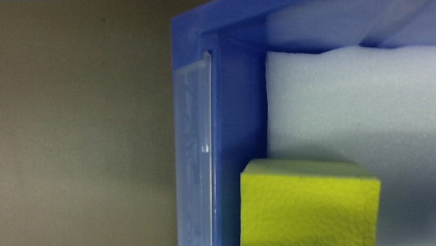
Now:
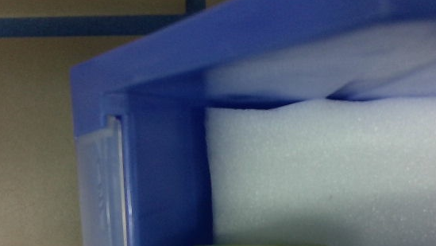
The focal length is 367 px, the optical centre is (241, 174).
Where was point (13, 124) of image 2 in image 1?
[114, 66]
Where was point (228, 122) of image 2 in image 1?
[283, 62]
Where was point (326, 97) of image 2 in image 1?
[359, 44]
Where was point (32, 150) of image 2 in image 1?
[128, 87]
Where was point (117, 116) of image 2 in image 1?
[209, 51]
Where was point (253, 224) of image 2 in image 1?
[297, 144]
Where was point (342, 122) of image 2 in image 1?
[371, 65]
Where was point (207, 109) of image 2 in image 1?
[268, 52]
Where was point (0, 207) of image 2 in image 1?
[101, 131]
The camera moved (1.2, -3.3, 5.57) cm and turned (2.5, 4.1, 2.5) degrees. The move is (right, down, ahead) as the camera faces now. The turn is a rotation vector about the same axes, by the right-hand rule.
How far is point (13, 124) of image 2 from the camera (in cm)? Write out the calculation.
Same point in image 1: (114, 66)
Lens distortion: small
With the camera's turn undone = (114, 66) rotated by (-2.5, -4.1, -2.5) degrees = (81, 87)
Disparity in x = 81 - 13 = 68 px
Pixels from centre = 81 - 241 = -160 px
Depth = (focal length * move right - pixels from centre * move ahead) / disparity = (367 * 1.2 - (-160) * 5.57) / 68 = (440.4 - (-891.2)) / 68 = 1331.6 / 68 = 19.6 cm
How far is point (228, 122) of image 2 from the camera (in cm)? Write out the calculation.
Same point in image 1: (283, 62)
Lens distortion: small
With the camera's turn undone = (283, 62) rotated by (-2.5, -4.1, -2.5) degrees = (252, 79)
Disparity in y = 79 - 122 = -43 px
Pixels from centre = 79 - 174 = -95 px
Depth = (focal length * move down - pixels from centre * move ahead) / disparity = (367 * (-3.3) - (-95) * 5.57) / (-43) = (-1211.1 - (-529.15)) / (-43) = -681.95 / (-43) = 15.9 cm
